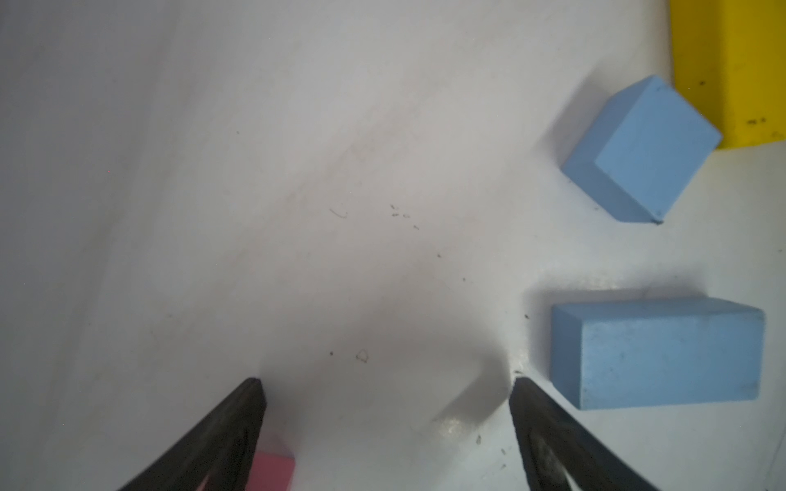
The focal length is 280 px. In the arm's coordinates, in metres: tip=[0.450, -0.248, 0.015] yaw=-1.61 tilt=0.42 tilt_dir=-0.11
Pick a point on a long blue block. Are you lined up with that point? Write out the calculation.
Long blue block: pixel (642, 352)
Spot straight below the gripper: (389, 389)
Error right in the picture ≈ 0.078 m
Error up in the picture ≈ 0.018 m
Picture right, in the arm's axes = (cos(yaw), sin(yaw)) = (cos(-1.61), sin(-1.61)) = (-0.039, -0.999)
Picture up, in the arm's axes = (-sin(yaw), cos(yaw)) = (0.999, -0.039)
Move = error right * picture right + error up * picture up = 0.078 * (-0.039, -0.999) + 0.018 * (0.999, -0.039) = (0.015, -0.079) m
Goal = tip + move = (0.450, -0.248) + (0.015, -0.079) = (0.465, -0.327) m
Length of the move = sqrt(0.015^2 + (-0.079)^2) = 0.080 m
Lined up (within 0.02 m)? 0.080 >= 0.02, so no
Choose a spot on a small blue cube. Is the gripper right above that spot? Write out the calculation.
Small blue cube: pixel (640, 154)
Spot straight below the gripper: (389, 389)
Error right in the picture ≈ 0.073 m
Error up in the picture ≈ 0.074 m
Picture right, in the arm's axes = (cos(yaw), sin(yaw)) = (cos(-1.61), sin(-1.61)) = (-0.039, -0.999)
Picture up, in the arm's axes = (-sin(yaw), cos(yaw)) = (0.999, -0.039)
Move = error right * picture right + error up * picture up = 0.073 * (-0.039, -0.999) + 0.074 * (0.999, -0.039) = (0.071, -0.076) m
Goal = tip + move = (0.450, -0.248) + (0.071, -0.076) = (0.521, -0.324) m
Length of the move = sqrt(0.071^2 + (-0.076)^2) = 0.104 m
Lined up (within 0.02 m)? 0.104 >= 0.02, so no
